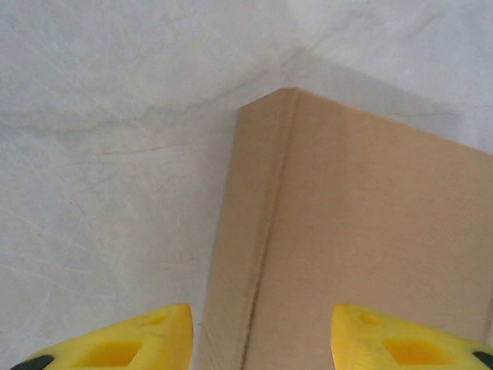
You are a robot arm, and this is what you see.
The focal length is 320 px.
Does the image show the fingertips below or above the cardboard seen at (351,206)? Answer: Below
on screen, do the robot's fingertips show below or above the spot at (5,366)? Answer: Above
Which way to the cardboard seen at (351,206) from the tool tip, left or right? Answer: Right
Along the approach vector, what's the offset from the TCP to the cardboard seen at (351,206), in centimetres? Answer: Around 4.9 centimetres
